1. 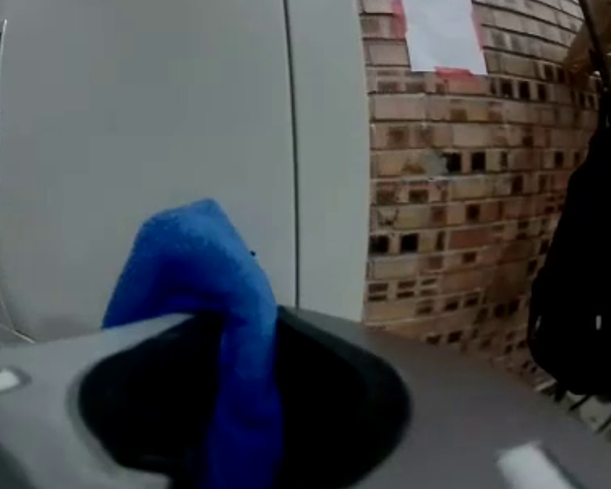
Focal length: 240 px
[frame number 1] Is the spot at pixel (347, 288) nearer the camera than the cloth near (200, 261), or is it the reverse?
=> the cloth near (200, 261)
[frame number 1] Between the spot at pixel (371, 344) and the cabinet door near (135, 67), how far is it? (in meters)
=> approximately 0.149 m
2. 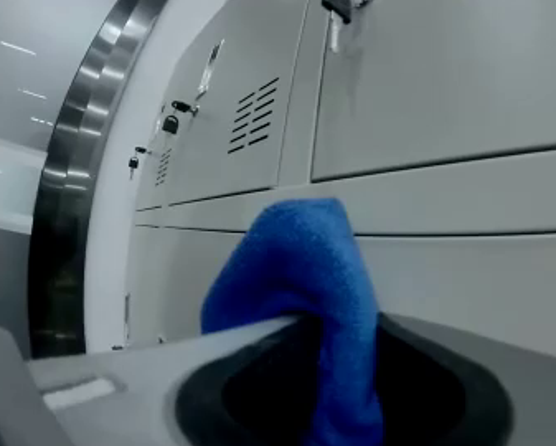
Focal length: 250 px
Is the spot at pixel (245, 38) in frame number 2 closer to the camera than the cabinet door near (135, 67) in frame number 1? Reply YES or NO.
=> NO
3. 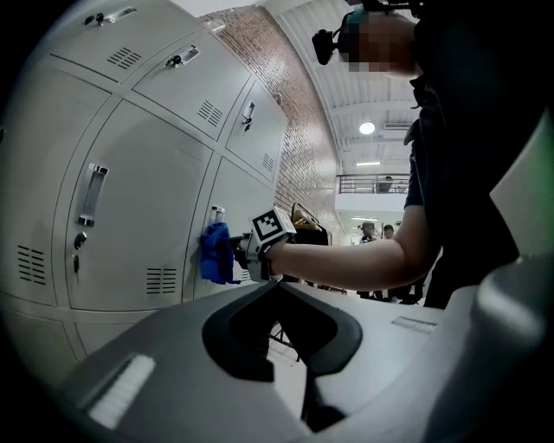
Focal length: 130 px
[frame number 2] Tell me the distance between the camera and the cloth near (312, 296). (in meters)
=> approximately 0.099 m
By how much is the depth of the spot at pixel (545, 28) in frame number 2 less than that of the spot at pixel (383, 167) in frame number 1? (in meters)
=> 0.468 m
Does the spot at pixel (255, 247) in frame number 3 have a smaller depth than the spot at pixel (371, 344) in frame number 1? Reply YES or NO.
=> NO
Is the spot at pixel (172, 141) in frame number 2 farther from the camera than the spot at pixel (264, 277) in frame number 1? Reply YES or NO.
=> YES
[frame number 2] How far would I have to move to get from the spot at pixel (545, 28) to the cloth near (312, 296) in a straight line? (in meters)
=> approximately 0.160 m
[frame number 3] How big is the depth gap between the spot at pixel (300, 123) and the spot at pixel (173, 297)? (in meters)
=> approximately 1.627 m
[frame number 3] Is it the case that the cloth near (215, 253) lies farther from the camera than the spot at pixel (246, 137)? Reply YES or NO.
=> NO
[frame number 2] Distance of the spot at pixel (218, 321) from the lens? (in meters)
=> approximately 0.121 m
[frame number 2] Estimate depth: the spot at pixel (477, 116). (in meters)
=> approximately 0.076 m
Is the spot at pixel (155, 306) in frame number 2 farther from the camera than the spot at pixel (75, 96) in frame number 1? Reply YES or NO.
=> YES
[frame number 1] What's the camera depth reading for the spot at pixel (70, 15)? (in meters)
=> approximately 0.056 m
